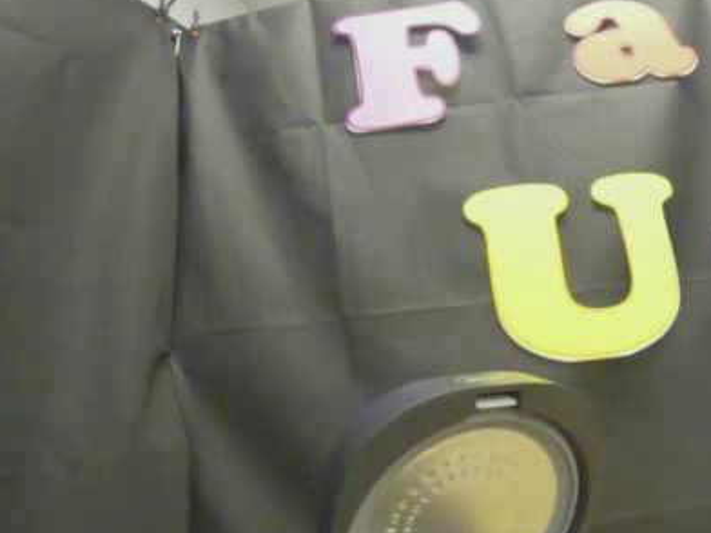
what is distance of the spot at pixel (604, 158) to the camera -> Close to 37.6 in.
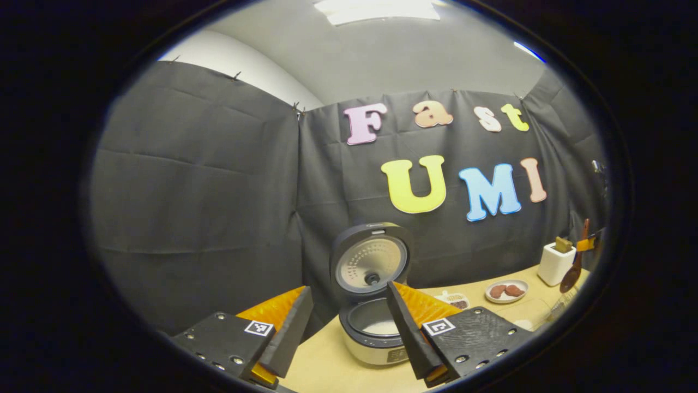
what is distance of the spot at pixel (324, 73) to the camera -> Close to 82.1 in.
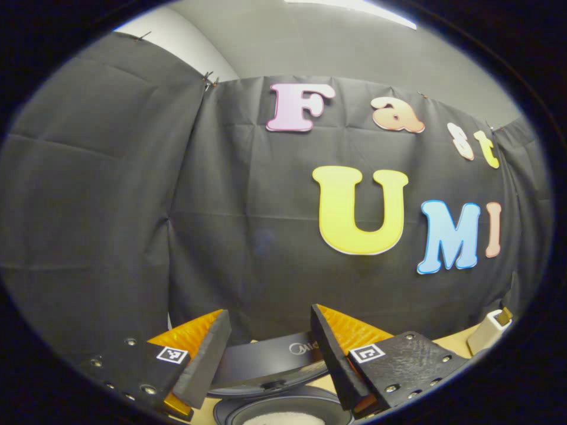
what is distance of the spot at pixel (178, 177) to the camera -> Close to 28.0 in.
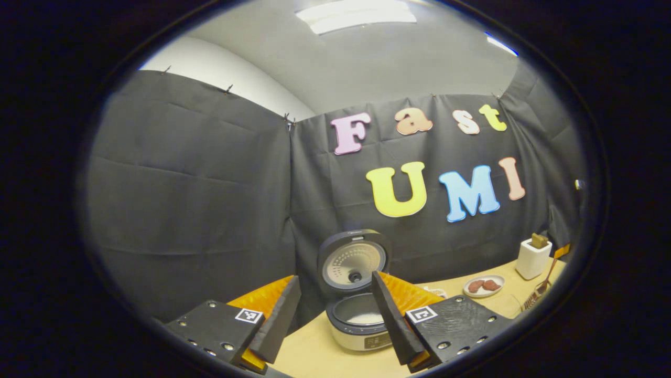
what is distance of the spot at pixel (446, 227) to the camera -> Close to 30.4 in.
